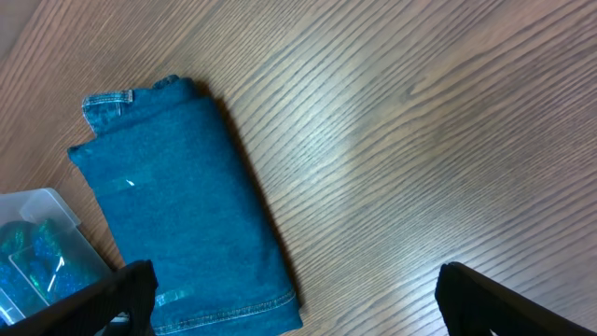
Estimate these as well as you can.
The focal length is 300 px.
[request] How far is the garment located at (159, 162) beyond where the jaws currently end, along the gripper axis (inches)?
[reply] 8.3 in
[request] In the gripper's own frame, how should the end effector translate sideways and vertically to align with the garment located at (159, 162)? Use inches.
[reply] left by 5.6 in and down by 2.1 in
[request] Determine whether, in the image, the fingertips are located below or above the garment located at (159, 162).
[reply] below
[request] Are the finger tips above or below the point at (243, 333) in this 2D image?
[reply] above
